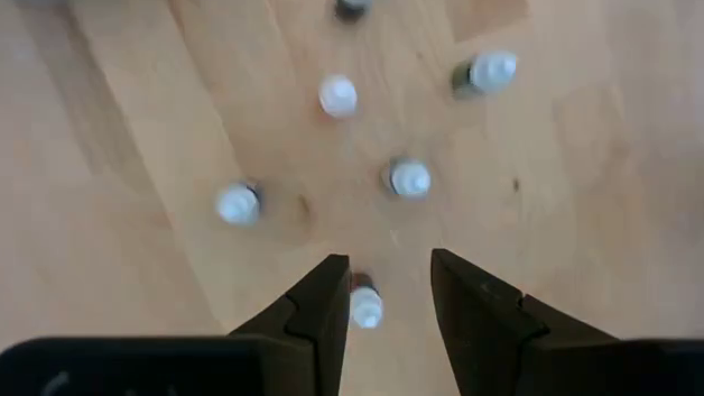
The camera sees the bottles near 409,180 at a depth of 0.178 m.
From the lens, the surface at 416,55 is about 0.210 m away.
The range from the camera to the surface at 8,112 is 0.185 m.
The distance between the lens and the surface at 340,334 is 0.082 m.
